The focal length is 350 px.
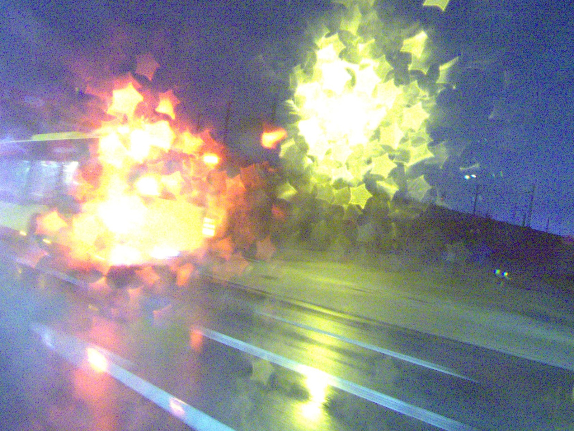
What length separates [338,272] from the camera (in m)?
13.8

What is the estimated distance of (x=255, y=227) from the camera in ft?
76.2

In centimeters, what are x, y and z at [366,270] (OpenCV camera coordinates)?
(343, 230, 1539)

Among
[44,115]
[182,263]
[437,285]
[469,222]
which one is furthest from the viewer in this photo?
[469,222]

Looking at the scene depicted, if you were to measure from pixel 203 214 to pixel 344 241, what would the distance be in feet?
65.8

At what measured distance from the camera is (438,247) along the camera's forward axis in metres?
40.0

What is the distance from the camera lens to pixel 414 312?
817 cm

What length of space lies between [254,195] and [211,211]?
2064 centimetres

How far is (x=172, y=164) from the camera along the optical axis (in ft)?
23.3

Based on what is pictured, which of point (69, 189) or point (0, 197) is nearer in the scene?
point (69, 189)

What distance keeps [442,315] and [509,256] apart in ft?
154

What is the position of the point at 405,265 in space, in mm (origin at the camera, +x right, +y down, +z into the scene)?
(6819, 2759, 20567)

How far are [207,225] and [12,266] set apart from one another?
13.8 feet

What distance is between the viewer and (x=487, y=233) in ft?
186

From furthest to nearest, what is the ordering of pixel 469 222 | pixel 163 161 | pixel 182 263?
pixel 469 222 > pixel 182 263 > pixel 163 161

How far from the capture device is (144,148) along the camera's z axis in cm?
656

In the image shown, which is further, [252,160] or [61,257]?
[252,160]

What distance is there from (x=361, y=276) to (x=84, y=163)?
9.89m

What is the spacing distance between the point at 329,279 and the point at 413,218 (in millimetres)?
34161

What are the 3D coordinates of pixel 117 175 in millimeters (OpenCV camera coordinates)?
(-3205, -733, 6599)

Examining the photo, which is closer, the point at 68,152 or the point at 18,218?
the point at 68,152

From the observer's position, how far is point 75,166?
7.62 meters

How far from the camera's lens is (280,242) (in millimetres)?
22395
